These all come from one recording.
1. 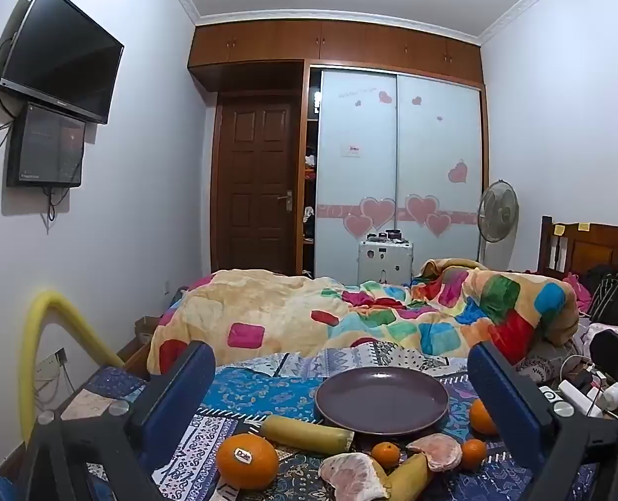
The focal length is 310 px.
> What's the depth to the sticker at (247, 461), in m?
Approx. 0.24 m
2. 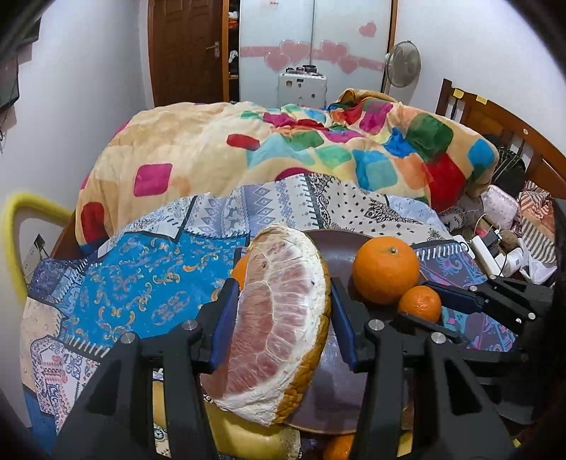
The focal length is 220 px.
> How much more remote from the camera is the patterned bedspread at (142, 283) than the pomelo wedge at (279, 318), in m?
Approx. 0.09 m
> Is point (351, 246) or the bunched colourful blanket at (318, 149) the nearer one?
Point (351, 246)
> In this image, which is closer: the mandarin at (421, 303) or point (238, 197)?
The mandarin at (421, 303)
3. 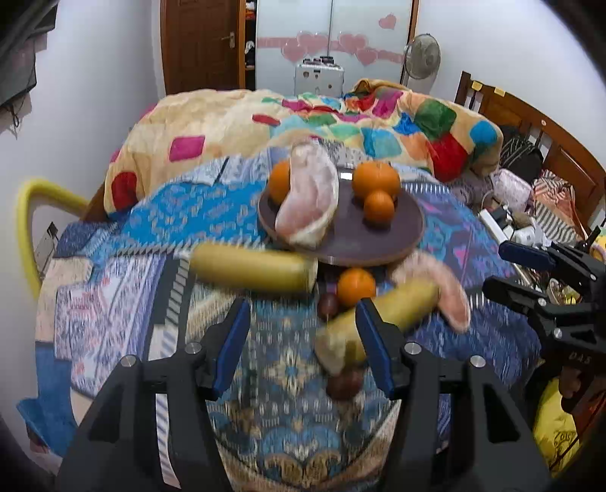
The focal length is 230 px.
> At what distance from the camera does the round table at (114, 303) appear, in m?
Approx. 0.18 m
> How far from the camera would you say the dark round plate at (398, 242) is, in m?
Approx. 0.23 m
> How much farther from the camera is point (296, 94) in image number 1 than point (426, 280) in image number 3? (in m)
2.54 m
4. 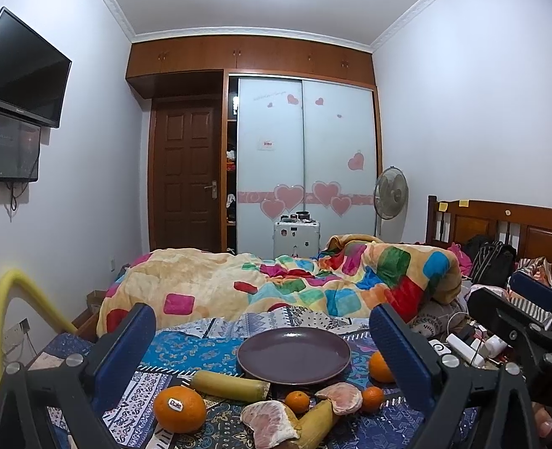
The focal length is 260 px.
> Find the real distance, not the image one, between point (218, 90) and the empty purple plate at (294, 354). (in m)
Approx. 2.81 m
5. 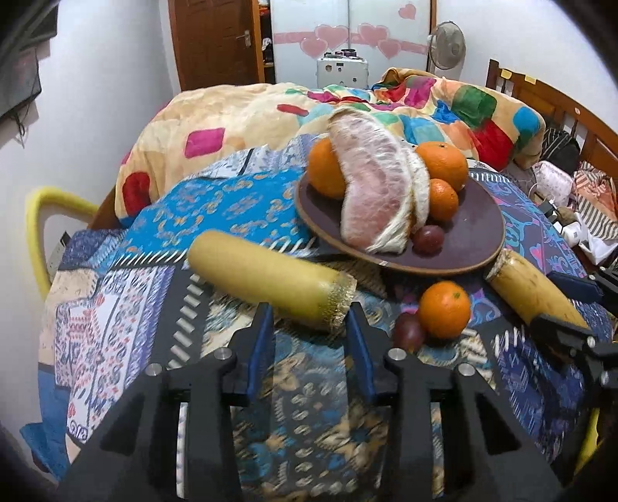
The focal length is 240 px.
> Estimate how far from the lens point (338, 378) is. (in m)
Approx. 0.11 m
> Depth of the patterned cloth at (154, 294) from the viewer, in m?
Approx. 0.15 m
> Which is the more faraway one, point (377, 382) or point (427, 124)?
Point (427, 124)
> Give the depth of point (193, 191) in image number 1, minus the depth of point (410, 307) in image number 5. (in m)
2.54 m
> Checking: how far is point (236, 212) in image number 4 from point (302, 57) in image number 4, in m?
Approx. 1.69 m
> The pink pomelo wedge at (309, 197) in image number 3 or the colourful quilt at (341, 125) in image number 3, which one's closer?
The pink pomelo wedge
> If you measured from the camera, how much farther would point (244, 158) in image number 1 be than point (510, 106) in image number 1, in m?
Approx. 1.09 m
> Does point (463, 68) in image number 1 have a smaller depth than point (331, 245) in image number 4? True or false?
False
